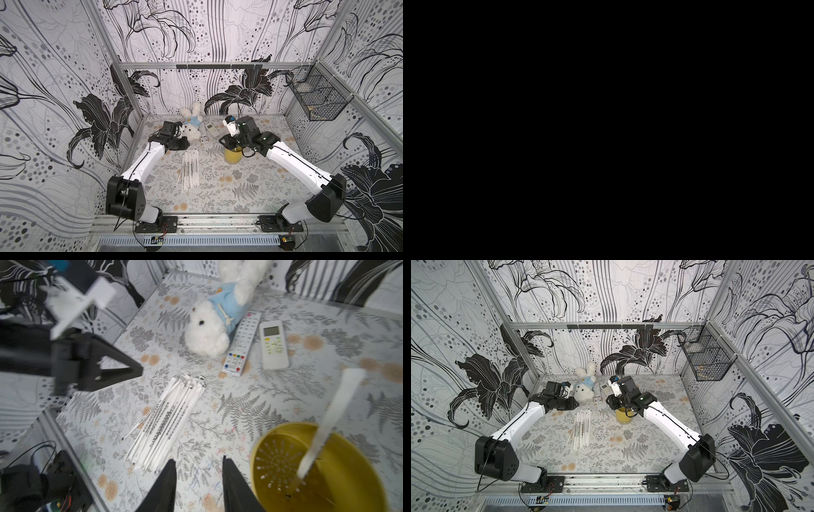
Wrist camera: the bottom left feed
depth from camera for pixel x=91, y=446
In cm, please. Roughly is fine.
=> 42 centimetres
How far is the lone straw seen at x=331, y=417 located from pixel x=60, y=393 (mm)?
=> 292 millimetres
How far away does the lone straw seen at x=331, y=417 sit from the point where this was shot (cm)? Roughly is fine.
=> 14 centimetres
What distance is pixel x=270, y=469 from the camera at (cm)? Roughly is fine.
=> 27 centimetres
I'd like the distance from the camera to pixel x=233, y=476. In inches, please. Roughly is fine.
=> 3 inches
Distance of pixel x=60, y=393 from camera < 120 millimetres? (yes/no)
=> no
